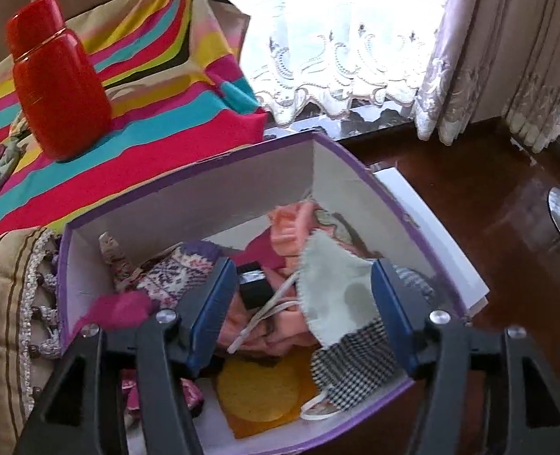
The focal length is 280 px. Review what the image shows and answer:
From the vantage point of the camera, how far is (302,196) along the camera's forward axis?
0.347 m

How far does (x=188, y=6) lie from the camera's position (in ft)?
1.190

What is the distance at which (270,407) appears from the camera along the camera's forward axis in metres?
0.221

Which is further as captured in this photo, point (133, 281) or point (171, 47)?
point (171, 47)

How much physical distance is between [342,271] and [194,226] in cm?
18.3

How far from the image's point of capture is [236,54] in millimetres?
402

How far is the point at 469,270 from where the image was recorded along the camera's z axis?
27.4 centimetres

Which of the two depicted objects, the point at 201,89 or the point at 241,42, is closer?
the point at 201,89

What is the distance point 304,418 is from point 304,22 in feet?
3.021

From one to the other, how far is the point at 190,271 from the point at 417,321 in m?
0.232

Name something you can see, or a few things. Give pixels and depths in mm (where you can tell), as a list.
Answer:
- red flask [58, 83]
- black-and-white checked face mask [357, 353]: 180 mm
- pink knit cloth [119, 308]: 226 mm

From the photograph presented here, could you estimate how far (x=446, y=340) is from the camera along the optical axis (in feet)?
0.210

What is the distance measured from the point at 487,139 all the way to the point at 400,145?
0.589 metres

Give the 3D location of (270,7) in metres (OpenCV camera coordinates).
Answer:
(-0.040, -0.609, 0.607)

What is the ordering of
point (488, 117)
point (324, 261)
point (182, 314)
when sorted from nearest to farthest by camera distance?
point (182, 314) < point (324, 261) < point (488, 117)

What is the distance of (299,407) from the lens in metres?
0.220

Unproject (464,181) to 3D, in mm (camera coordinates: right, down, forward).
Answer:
(806, -181, 1023)

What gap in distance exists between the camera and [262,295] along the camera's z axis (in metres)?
0.226
